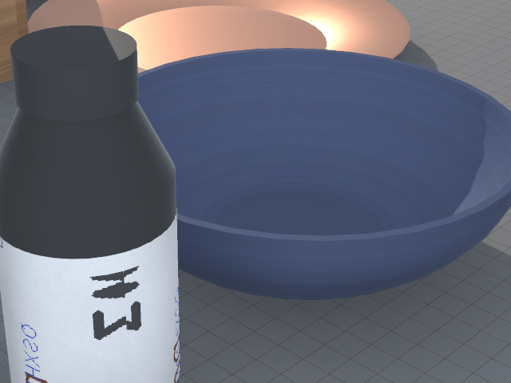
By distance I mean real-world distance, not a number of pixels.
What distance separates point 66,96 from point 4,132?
0.785 feet

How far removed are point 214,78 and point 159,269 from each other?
0.588 ft

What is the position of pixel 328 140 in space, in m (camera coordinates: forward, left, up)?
(0.433, -0.030, 0.021)

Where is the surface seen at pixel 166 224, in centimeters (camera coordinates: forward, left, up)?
(26.3, 2.2, -0.8)

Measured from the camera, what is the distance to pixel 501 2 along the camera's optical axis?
64.7 cm

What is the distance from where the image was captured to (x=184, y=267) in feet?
1.08

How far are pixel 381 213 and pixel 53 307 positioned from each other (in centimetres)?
17.4

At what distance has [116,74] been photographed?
0.24 meters

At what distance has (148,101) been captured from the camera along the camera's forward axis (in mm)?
412

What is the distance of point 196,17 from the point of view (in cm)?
60.0

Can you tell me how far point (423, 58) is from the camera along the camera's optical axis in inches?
22.02

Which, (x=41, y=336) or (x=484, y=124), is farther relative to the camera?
(x=484, y=124)

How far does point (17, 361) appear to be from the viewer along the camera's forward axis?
0.27m

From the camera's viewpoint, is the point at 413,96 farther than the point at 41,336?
Yes

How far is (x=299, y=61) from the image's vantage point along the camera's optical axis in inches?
17.19

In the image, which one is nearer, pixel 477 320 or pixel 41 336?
pixel 41 336

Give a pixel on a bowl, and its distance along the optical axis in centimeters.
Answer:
[326, 168], 42.7 centimeters

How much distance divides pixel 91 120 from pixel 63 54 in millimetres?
17
